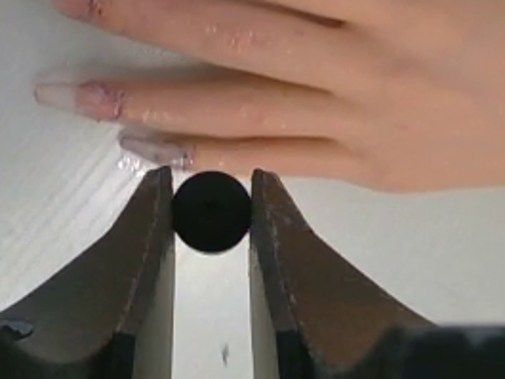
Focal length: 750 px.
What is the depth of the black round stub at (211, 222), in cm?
14.1
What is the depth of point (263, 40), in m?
0.20
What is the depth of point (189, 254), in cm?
23.5
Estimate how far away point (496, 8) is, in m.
0.21
